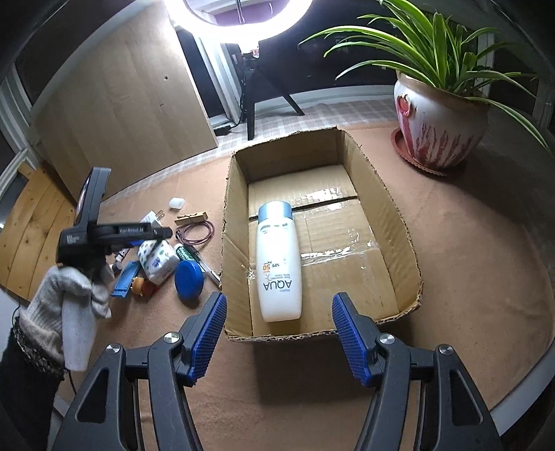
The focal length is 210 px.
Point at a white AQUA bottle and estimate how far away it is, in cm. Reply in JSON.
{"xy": [278, 256], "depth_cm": 21.7}
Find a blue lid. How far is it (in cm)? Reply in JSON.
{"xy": [187, 278], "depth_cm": 24.2}
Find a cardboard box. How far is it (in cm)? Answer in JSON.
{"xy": [355, 245], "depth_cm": 23.7}
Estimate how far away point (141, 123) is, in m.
0.37
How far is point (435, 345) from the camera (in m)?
0.16
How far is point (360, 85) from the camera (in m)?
0.46
